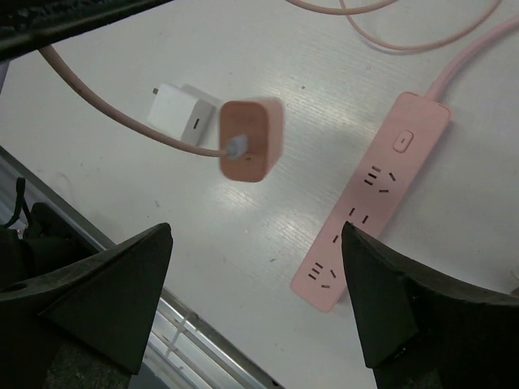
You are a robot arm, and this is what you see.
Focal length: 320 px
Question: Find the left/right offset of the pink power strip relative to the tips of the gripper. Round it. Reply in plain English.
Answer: For the fingers to line up with the pink power strip, the hand should shift 9cm to the right.

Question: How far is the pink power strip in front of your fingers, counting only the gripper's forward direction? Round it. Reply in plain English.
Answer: To be level with the pink power strip, the gripper must still advance 9cm.

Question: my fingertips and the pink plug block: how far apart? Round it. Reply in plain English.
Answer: Measured at the fingertips, my distance to the pink plug block is 5cm.

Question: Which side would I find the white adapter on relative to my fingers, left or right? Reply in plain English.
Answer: The side of the gripper that the white adapter is on is the left.

